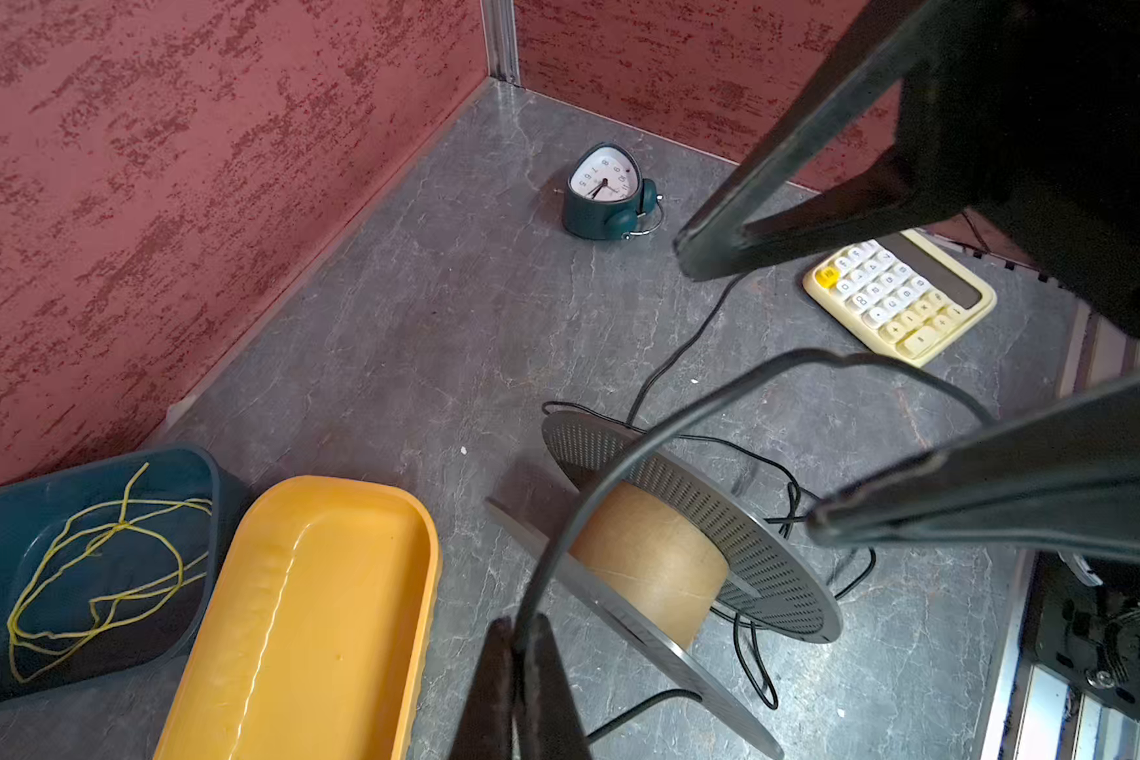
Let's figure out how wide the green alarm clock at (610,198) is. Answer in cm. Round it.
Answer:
10
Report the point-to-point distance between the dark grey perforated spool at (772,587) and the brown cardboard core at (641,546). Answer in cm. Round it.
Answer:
7
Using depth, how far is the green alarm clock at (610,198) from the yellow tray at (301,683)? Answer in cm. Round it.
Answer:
51
